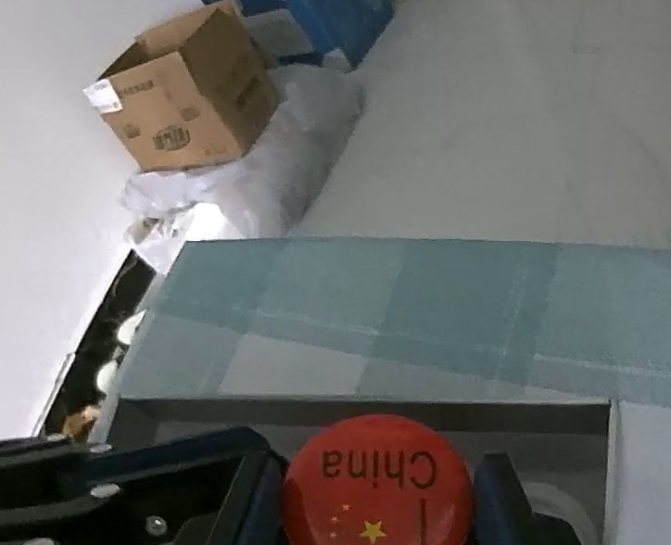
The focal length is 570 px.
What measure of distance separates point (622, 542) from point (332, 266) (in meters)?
0.184

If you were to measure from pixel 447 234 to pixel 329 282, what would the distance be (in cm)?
56.3

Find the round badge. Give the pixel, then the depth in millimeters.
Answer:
[373,517], 110 millimeters

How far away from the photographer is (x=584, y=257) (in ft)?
0.712

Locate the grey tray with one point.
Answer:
(365,415)

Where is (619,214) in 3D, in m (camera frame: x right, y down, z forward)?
(0.372, -0.082, 0.687)

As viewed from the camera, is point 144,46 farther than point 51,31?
Yes

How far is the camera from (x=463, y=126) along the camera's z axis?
924 millimetres

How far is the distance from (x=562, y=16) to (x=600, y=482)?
107.8cm

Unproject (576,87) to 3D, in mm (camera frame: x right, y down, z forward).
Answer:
(393, -315, 856)

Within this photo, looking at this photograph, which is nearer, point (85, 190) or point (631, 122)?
point (631, 122)

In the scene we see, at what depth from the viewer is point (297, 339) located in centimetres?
26.7

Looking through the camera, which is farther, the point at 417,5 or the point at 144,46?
the point at 417,5

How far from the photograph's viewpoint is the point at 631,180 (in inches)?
27.85

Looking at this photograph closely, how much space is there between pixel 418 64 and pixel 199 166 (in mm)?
477

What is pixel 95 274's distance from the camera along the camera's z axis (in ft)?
3.426

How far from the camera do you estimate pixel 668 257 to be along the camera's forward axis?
19.7 cm

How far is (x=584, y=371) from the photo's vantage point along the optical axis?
191mm

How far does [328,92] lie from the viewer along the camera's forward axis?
3.419 feet
